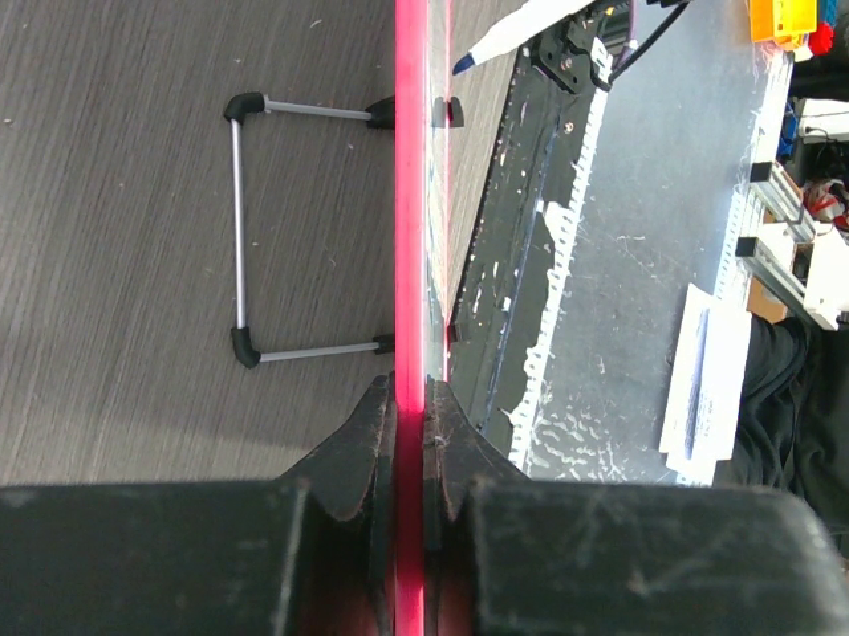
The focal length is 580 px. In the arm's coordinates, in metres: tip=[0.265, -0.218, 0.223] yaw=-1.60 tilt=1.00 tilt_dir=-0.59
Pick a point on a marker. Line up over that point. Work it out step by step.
Marker: at (500, 45)
Spot straight below the gripper: (163, 331)
Gap right in the picture ≈ 0.034 m
Gap up in the picture ≈ 0.095 m
Picture right, in the arm's axes = (cos(yaw), sin(yaw)) = (cos(-1.60), sin(-1.60)) = (-0.029, -1.000)
Picture up, in the arm's axes = (-sin(yaw), cos(yaw)) = (1.000, -0.029)
Move = gap right · picture right + gap up · picture up = 0.034 · (-0.029, -1.000) + 0.095 · (1.000, -0.029) = (0.094, -0.037) m
Target = tip + move = (0.265, -0.218) + (0.094, -0.037) = (0.359, -0.255) m
Distance to move = √(0.094² + (-0.037)²) = 0.101 m
Lined up before moving (within 0.02 m)? 0.101 ≥ 0.02, so no
